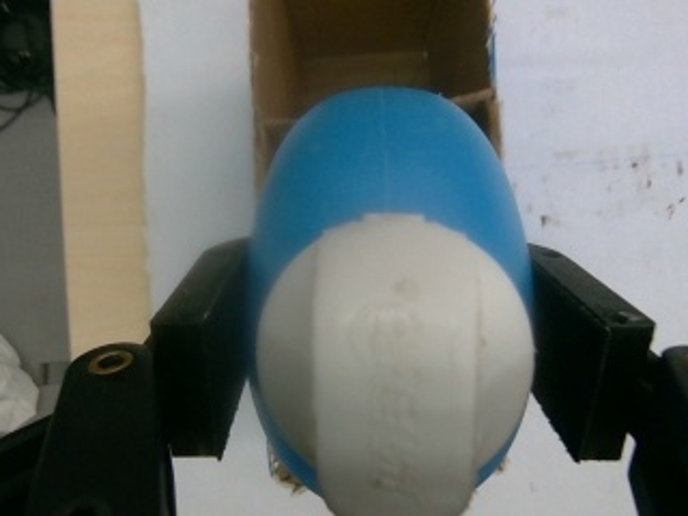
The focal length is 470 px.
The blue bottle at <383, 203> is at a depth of seven centimetres.
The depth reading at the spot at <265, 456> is thirty-six centimetres.
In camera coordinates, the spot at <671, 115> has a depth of thirty-four centimetres.
